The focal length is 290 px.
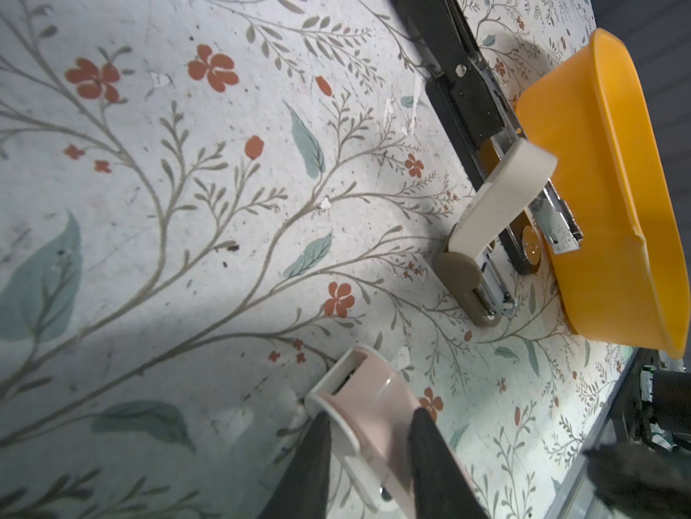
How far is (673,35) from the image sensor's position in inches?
17.12

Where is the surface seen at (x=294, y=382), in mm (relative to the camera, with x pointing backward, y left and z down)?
(-113, 19, 44)

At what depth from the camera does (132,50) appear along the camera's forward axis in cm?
10.1

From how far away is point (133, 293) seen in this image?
9.2 cm

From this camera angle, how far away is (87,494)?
8.2 centimetres

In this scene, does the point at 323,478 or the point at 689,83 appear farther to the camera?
the point at 689,83

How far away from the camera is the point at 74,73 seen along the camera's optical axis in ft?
0.303

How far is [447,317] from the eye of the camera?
16.3cm

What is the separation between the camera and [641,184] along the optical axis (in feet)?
0.910

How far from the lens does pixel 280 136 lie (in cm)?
12.4

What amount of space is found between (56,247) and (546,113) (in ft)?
0.938

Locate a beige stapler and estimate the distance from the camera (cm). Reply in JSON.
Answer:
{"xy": [500, 198], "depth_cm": 11.0}

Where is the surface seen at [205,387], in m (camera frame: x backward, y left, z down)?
(-0.098, 0.044, 0.039)

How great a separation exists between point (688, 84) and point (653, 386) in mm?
477

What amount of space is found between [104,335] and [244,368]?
40 millimetres

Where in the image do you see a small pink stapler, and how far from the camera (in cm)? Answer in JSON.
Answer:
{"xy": [368, 405], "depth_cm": 9.4}

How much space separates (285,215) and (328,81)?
0.069 meters

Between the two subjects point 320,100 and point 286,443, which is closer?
point 286,443

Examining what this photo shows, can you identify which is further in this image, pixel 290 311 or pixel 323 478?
pixel 290 311
